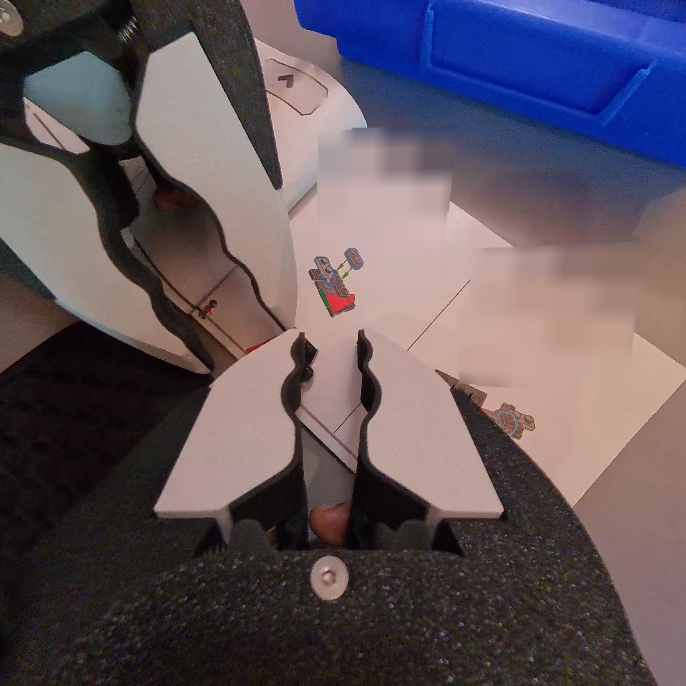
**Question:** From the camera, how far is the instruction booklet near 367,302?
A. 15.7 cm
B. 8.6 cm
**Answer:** A.

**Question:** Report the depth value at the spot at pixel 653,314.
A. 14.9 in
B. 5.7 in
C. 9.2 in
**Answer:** B.

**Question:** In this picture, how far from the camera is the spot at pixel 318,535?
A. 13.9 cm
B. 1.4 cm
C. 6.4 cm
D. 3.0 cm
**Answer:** A.

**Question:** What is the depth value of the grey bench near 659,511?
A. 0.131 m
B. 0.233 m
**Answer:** A.

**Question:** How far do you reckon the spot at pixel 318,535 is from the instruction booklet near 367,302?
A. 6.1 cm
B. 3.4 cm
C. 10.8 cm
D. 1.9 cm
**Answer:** C.

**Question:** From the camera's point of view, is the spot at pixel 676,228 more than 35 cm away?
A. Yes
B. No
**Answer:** B.

